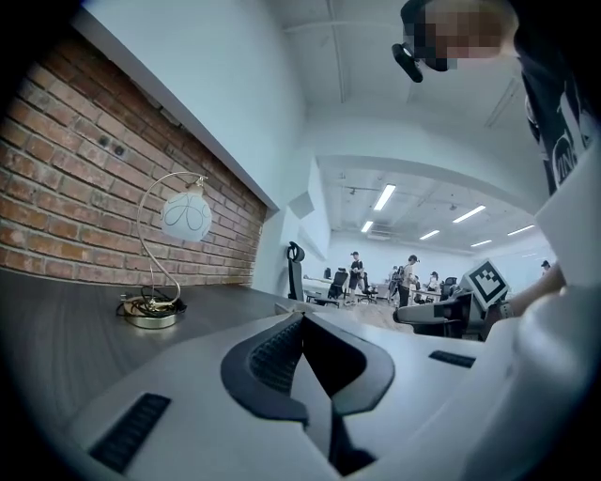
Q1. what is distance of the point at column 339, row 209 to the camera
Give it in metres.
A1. 4.672 m.

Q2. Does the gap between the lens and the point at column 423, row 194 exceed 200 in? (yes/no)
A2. No.

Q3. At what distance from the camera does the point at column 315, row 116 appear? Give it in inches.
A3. 60.7 in.

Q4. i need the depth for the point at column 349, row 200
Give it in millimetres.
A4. 4023 mm.

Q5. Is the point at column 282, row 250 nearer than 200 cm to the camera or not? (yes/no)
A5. Yes.

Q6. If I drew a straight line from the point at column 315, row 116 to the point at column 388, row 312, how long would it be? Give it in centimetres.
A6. 489.6 cm.

